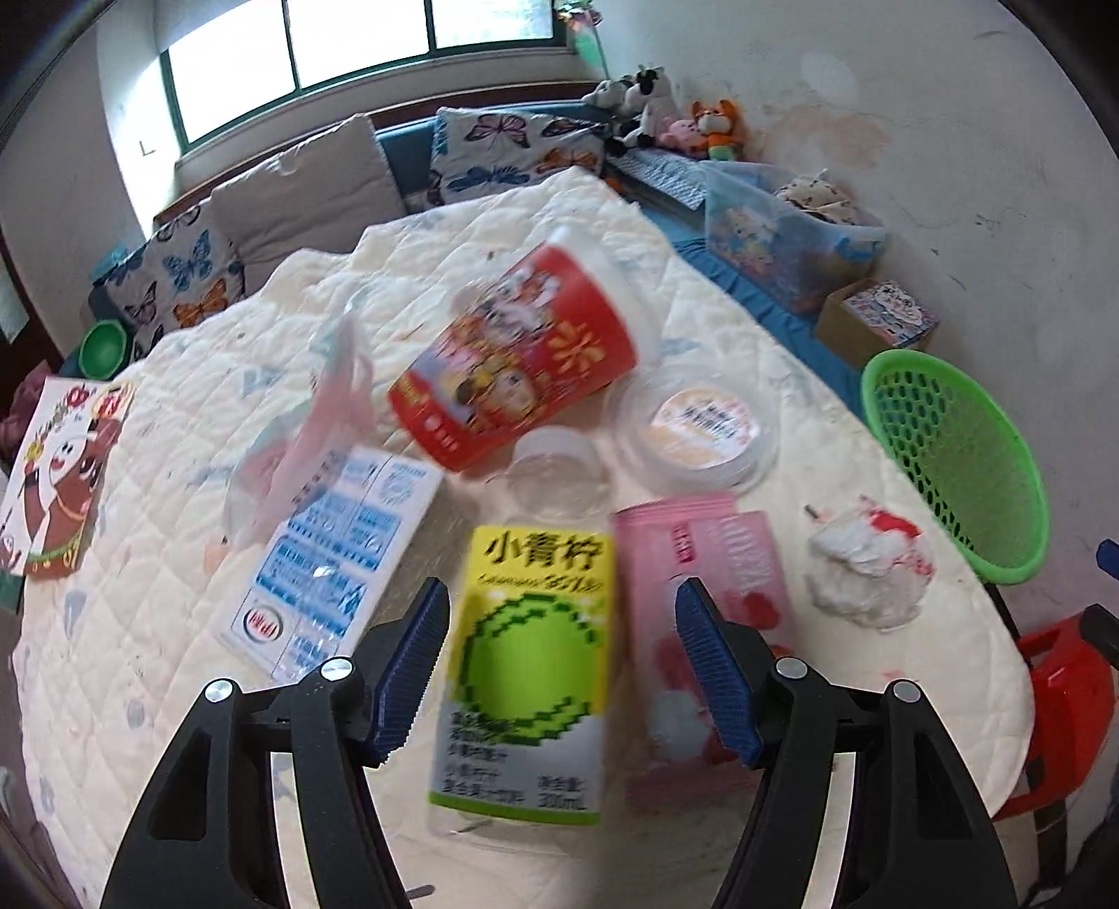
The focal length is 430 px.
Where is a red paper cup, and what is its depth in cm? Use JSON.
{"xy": [517, 364], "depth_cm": 17.2}
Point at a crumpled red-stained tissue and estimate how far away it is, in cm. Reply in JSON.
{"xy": [868, 567], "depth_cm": 13.7}
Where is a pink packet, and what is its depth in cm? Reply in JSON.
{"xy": [707, 552], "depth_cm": 16.3}
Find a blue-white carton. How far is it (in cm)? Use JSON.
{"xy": [328, 559], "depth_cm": 14.6}
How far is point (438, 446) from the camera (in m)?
0.183
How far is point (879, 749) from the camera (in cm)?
5.2
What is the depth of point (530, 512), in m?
0.204
